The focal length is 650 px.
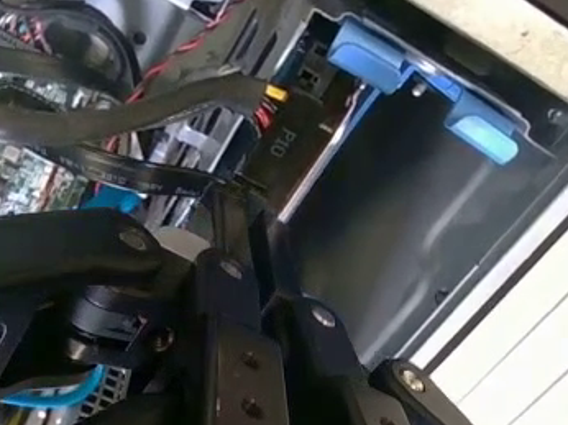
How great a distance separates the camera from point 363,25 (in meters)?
0.146

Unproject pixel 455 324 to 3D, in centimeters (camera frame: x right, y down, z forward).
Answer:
(4.3, 2.8, 16.8)

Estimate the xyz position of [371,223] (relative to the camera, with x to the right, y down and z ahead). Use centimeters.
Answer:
(3.1, 0.4, 23.6)

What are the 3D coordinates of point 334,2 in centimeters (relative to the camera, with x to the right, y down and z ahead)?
(1.0, -4.5, 14.6)

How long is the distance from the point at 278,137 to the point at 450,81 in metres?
0.042

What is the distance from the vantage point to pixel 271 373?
9.5 cm

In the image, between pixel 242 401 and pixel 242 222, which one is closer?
pixel 242 401

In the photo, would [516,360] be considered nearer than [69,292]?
No

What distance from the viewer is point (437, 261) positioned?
0.617 feet

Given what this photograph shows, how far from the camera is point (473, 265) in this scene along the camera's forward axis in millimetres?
170

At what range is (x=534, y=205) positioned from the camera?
15.9 cm

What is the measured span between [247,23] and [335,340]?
0.115m

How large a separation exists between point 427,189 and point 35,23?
17.2 cm

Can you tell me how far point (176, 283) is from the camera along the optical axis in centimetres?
11.6

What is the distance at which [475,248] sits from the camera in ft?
0.570

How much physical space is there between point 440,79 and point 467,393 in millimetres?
275

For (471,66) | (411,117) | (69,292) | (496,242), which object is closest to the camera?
(69,292)

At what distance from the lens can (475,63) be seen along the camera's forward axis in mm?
143

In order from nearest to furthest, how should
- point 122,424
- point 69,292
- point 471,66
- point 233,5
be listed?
point 122,424 < point 69,292 < point 471,66 < point 233,5

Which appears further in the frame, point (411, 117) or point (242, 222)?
point (411, 117)

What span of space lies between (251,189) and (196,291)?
57 mm

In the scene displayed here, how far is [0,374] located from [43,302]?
13 mm

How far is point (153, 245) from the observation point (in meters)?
0.116
